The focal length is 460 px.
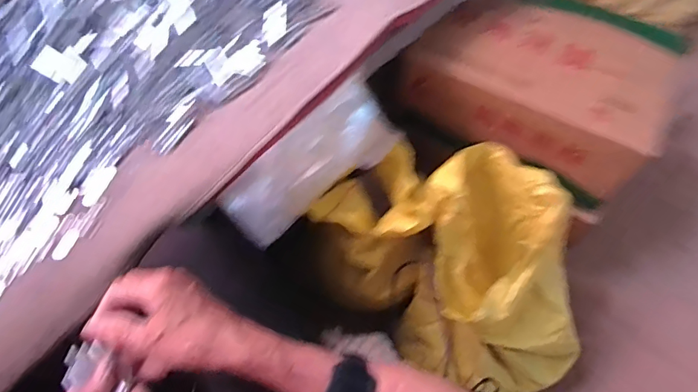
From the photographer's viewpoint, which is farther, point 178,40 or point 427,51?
point 427,51

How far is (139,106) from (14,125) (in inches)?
5.31

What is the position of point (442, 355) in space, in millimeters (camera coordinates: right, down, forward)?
(158, 271, 773)

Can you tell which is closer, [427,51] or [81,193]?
[81,193]

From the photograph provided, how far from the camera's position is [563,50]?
0.73m

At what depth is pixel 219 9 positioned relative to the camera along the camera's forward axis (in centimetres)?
60.9

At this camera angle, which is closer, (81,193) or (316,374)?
(316,374)

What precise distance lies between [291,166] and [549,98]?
0.43m

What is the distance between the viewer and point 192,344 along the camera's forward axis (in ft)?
1.10

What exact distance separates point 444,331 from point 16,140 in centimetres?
66.9

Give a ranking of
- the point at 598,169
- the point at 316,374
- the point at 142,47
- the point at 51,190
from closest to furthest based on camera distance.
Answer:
the point at 316,374 → the point at 51,190 → the point at 142,47 → the point at 598,169

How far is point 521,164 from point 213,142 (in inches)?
18.71

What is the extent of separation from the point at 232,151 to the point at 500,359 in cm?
58.4

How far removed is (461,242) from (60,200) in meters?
0.54

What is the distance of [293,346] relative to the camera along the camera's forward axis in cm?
34.8

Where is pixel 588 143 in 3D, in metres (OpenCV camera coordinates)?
(0.370, -0.082, 0.703)

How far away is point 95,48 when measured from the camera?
1.845ft

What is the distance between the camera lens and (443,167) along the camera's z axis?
0.69 m

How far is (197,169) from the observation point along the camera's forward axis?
0.53 m

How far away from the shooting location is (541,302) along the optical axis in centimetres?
72.2

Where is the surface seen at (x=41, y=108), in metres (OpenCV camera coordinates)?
(-0.362, -0.103, 0.536)

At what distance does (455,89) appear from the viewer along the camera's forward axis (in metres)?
0.77

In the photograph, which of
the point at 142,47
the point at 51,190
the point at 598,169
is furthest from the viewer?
the point at 598,169
